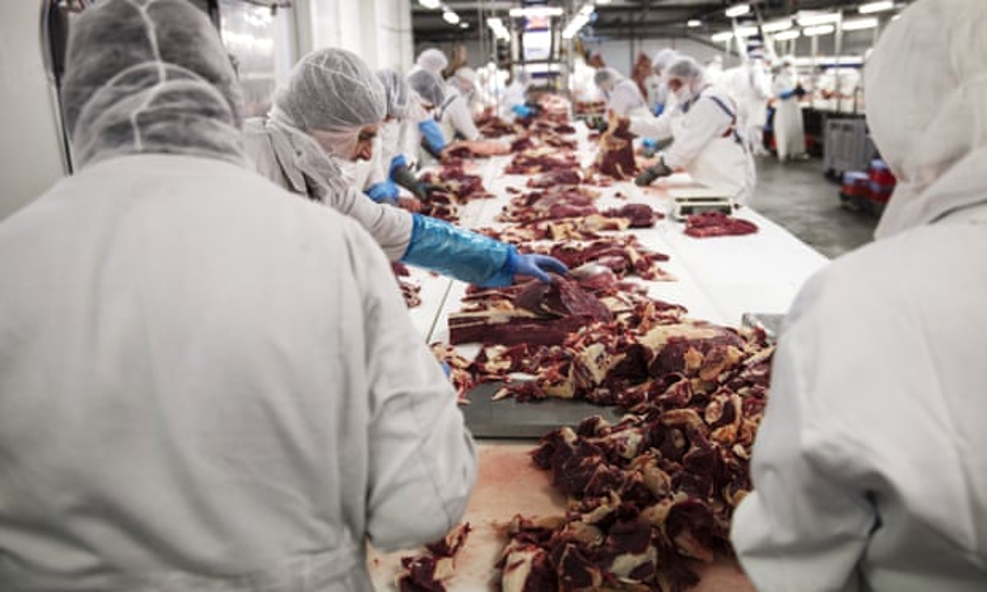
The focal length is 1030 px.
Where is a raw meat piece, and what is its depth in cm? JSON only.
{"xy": [717, 225], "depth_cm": 323.3}
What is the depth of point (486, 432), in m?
1.916
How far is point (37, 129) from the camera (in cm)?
233.9
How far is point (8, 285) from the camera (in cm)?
120.3
